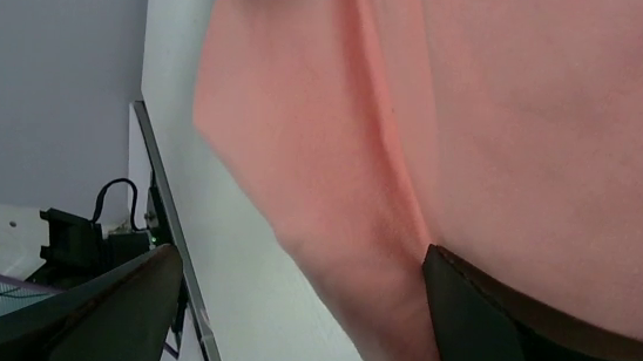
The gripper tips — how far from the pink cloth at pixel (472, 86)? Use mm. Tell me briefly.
73 mm away.

